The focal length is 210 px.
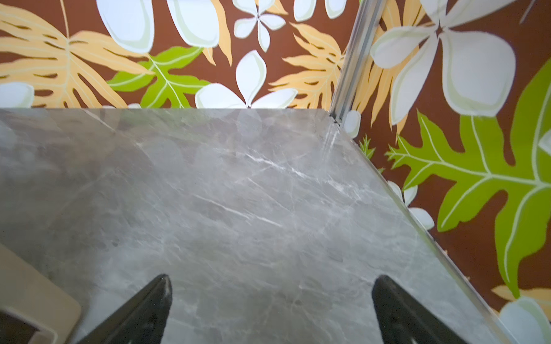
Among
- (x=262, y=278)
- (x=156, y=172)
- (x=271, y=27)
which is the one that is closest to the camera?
(x=262, y=278)

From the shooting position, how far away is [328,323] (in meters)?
0.189

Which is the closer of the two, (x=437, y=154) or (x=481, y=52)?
(x=481, y=52)

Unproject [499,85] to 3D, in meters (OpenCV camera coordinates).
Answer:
(0.250, -0.090, 0.235)

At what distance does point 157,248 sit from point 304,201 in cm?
18.1

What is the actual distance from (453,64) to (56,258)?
502 millimetres

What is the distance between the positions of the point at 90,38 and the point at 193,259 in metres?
0.393

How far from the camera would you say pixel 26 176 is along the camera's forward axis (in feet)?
0.840

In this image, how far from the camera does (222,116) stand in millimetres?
418

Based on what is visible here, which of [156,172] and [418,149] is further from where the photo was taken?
[418,149]

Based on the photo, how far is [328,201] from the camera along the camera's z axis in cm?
29.2

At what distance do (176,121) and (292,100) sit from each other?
261 mm

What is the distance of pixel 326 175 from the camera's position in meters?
0.328

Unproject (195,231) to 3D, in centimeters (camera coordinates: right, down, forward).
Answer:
(-9.1, 6.3, 23.3)

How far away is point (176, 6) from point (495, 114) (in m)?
0.471

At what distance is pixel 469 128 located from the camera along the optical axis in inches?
10.54

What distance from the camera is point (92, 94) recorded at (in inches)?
15.38

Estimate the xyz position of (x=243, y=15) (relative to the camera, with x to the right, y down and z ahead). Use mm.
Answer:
(-58, -263, 368)

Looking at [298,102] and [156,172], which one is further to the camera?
[298,102]

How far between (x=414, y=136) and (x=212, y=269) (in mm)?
353

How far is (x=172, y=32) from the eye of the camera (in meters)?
0.359

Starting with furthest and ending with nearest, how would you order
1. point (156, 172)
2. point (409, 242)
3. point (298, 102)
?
point (298, 102) → point (156, 172) → point (409, 242)

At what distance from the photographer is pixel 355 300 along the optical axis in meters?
0.205
